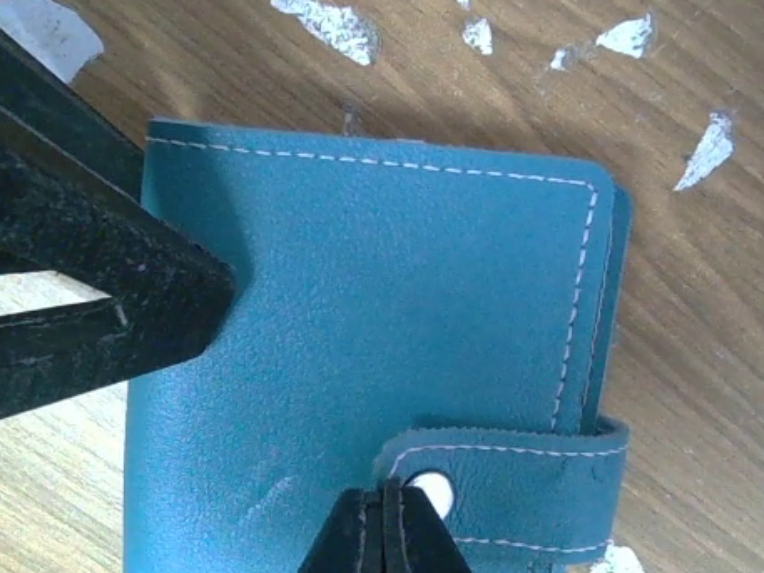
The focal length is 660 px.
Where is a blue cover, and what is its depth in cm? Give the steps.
Pixel: (420, 321)
Opposite edges: (130, 409), (598, 415)
Apparent size = √((598 − 130)² + (415 − 409)²) = 468 px
Physical size ≈ 7.5 cm
Distance = focal length × physical size ÷ apparent size = 660 × 7.5 ÷ 468 = 10.6 cm
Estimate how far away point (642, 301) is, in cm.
11.8
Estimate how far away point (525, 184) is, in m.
0.095
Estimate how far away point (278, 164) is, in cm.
9.3
